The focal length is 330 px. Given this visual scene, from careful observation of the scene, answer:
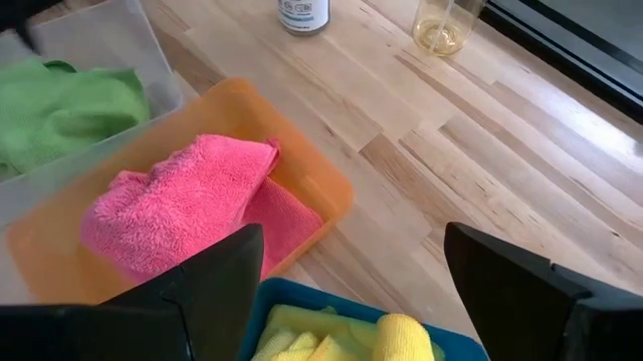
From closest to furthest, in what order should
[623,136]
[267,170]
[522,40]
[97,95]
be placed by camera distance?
[267,170] < [97,95] < [623,136] < [522,40]

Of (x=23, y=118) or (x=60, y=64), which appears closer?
(x=23, y=118)

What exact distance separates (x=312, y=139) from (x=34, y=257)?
0.291 metres

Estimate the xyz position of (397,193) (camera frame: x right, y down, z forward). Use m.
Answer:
(0.078, 0.012, 0.366)

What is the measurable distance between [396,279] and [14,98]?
1.382 ft

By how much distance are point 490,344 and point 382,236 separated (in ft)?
0.870

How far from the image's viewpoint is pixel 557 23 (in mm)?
452

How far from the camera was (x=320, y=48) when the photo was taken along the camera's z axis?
447mm

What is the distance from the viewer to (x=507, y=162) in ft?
1.245

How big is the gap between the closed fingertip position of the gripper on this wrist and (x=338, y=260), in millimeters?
237

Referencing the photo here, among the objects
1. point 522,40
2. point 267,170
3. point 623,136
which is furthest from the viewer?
point 522,40

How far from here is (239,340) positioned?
3.40 inches

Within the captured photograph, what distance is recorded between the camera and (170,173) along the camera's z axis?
0.257 m

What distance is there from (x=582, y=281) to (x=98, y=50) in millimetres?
530

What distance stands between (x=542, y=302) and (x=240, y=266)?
0.226 feet

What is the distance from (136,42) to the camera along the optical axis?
43.6 cm

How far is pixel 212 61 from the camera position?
1.448 feet

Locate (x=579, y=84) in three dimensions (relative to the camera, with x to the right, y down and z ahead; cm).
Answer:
(32.7, -12.7, 42.1)

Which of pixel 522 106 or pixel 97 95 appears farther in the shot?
pixel 522 106

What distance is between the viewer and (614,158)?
38.1cm

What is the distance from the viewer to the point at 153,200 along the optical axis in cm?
24.1

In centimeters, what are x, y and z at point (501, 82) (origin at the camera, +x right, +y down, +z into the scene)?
(22.7, -13.0, 42.3)

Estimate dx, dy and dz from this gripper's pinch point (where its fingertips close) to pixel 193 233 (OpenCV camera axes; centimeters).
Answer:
(-11.6, 2.2, 14.7)

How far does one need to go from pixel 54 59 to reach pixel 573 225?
645 mm

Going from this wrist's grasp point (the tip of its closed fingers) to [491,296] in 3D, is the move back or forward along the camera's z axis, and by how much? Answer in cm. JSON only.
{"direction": "back", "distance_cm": 2.7}

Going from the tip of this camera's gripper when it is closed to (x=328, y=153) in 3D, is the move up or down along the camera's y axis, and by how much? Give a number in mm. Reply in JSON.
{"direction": "up", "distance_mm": 52}

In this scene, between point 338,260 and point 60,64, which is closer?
point 338,260
